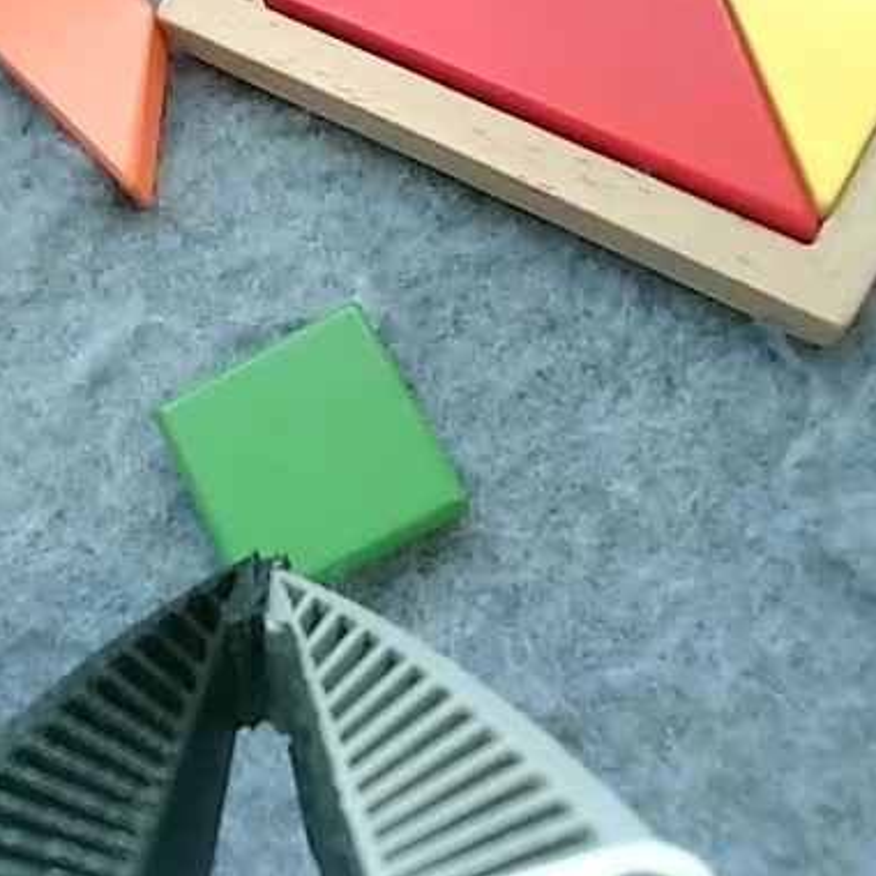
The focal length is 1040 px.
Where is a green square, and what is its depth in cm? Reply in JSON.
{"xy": [314, 443], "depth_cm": 15.1}
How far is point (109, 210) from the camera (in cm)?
17.9
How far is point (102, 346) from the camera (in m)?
0.171
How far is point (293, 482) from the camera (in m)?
0.150
